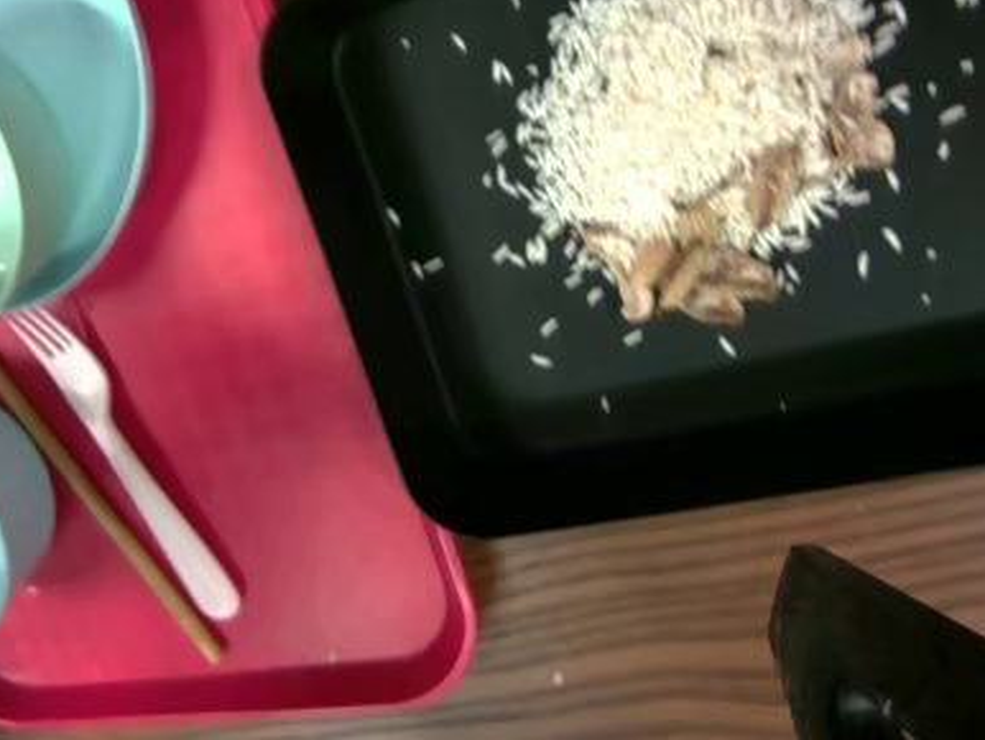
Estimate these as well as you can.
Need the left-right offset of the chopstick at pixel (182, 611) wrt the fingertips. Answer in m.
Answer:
0.088 left
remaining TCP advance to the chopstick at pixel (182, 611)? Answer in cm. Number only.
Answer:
20.2
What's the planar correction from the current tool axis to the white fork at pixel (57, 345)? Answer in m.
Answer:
0.136 left, then 0.099 down
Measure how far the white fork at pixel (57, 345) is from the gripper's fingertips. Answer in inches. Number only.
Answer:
11.3
